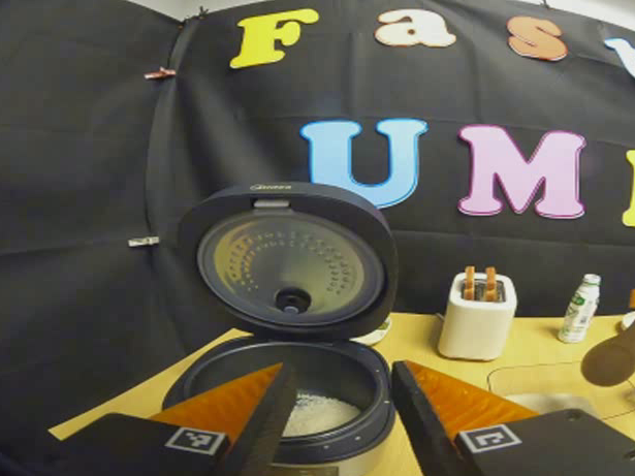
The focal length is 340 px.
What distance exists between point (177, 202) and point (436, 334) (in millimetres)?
859

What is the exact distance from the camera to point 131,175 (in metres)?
0.914

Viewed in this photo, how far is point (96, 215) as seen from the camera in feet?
2.723

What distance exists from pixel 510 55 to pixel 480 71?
0.114 meters

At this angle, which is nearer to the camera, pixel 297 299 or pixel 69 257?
pixel 297 299

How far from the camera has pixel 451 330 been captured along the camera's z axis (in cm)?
55.6

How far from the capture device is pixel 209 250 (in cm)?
34.9

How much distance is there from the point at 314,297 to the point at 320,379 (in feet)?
0.423

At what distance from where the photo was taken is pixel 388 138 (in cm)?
79.4

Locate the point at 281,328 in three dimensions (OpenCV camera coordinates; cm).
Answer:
(-4.7, 13.2, 40.6)

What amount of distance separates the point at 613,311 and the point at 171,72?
1.589 meters

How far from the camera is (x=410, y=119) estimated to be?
30.41 inches

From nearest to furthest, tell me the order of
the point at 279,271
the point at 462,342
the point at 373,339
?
the point at 279,271 → the point at 462,342 → the point at 373,339

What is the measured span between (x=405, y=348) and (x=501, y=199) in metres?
0.489

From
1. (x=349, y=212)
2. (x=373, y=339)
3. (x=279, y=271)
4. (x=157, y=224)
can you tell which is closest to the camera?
(x=349, y=212)

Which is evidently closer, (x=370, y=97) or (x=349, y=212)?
(x=349, y=212)

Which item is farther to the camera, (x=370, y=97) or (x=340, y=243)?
(x=370, y=97)

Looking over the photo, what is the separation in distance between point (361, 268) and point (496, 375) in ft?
1.192

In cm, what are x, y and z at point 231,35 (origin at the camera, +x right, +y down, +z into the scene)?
(-28.8, -72.8, 84.2)

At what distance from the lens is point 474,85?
27.98 inches

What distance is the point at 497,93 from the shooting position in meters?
0.693

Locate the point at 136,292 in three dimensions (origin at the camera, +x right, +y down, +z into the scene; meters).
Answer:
(-0.605, 0.206, 0.969)

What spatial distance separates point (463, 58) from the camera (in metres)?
0.704
